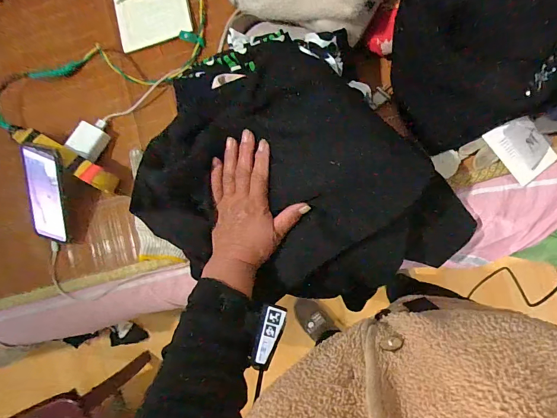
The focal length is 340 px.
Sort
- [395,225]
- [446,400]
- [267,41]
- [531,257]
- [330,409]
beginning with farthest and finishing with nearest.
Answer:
1. [531,257]
2. [395,225]
3. [267,41]
4. [330,409]
5. [446,400]

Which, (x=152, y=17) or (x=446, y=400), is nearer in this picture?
(x=446, y=400)

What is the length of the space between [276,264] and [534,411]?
321 millimetres

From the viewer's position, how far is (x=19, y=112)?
2.228 ft

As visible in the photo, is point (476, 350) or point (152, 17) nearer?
point (476, 350)

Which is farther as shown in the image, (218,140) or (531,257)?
(531,257)

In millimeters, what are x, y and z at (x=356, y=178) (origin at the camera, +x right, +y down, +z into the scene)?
(113, -44, 482)

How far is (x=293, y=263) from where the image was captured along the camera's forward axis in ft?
1.508

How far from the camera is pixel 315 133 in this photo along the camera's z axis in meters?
0.450

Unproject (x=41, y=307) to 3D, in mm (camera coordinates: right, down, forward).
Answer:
(-507, 213, 785)

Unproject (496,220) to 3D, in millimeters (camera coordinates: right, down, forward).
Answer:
(348, 18, 517)

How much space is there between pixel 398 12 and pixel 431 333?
1.361 ft

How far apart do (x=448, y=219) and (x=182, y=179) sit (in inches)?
15.55

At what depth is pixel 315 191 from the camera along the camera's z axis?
46.1 centimetres

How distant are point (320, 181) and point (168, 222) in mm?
217

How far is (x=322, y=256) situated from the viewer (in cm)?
47.6

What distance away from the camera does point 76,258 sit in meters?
0.646

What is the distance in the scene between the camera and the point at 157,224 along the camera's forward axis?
489mm

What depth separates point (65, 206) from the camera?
62.4cm

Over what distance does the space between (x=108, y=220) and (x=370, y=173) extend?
0.449 metres

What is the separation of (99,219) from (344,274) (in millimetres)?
430

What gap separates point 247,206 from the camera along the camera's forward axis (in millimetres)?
440

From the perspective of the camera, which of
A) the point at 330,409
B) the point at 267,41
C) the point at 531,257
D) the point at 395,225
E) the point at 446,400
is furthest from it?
the point at 531,257
